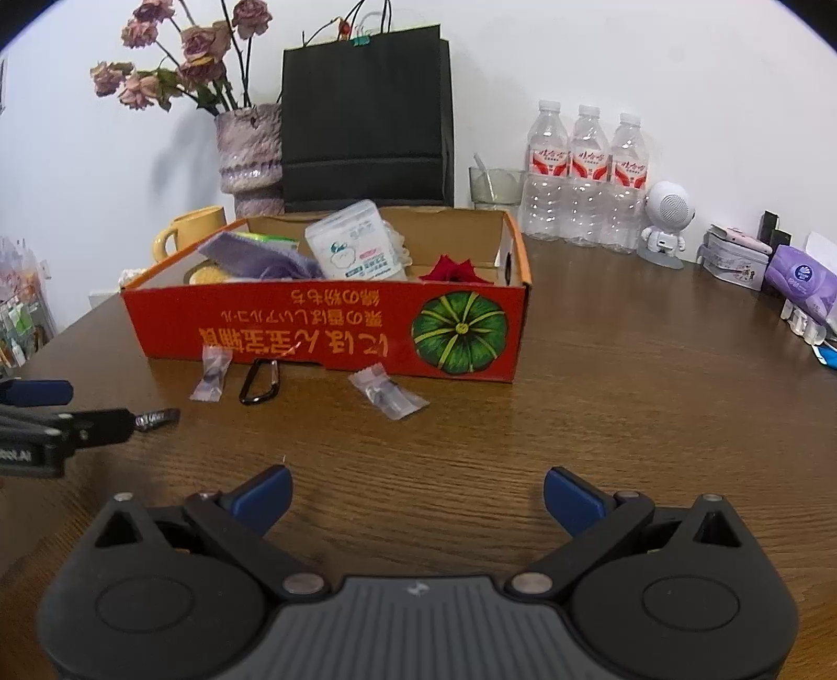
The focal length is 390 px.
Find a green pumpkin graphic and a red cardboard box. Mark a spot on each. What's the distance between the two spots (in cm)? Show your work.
Green pumpkin graphic: at (460, 329), depth ≈ 23.5 cm
Red cardboard box: at (434, 329), depth ≈ 23.8 cm
Difference across the image ≈ 1.6 cm
Depth difference = 23.8 − 23.5 = 0.3 cm
Straight-line distance = √(difference across the image² + depth difference²) = √(1.6² + 0.3²) = 1.6 cm
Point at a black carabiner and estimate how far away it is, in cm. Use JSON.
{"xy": [271, 393], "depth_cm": 25.0}
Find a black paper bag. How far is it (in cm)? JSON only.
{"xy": [367, 107], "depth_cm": 44.5}
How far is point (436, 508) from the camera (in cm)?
17.9
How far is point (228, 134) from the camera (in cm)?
48.3
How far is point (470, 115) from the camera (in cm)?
51.3
